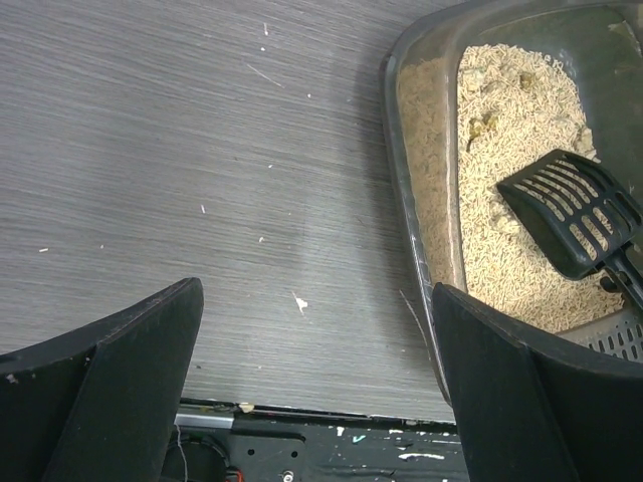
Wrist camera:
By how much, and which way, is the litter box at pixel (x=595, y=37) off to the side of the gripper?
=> Relative to the jaws, the side-to-side position of the litter box is 25.5 cm to the right.
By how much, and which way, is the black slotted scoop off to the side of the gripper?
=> Relative to the jaws, the side-to-side position of the black slotted scoop is 22.4 cm to the right.
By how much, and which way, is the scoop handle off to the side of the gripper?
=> Relative to the jaws, the side-to-side position of the scoop handle is 27.8 cm to the right.
